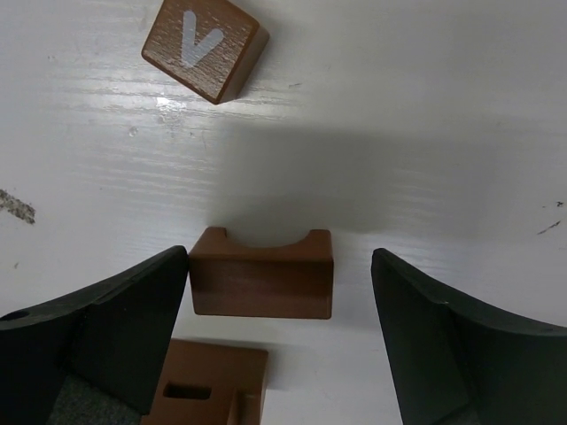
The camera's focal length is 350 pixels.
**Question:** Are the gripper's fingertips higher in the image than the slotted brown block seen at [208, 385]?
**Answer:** yes

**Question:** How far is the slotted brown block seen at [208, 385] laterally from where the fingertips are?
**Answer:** 3.4cm to the left

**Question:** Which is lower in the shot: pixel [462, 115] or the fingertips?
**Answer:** the fingertips

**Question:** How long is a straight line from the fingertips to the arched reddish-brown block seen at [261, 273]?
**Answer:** 1.4cm

